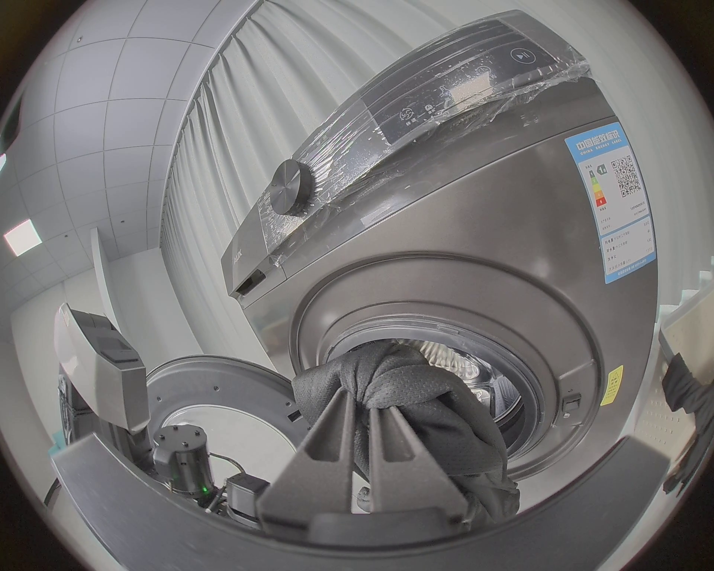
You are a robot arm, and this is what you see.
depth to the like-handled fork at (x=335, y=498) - Not found.
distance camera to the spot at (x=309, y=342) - 30.0 centimetres.
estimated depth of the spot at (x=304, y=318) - 28.0 centimetres.
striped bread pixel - Not in this picture.
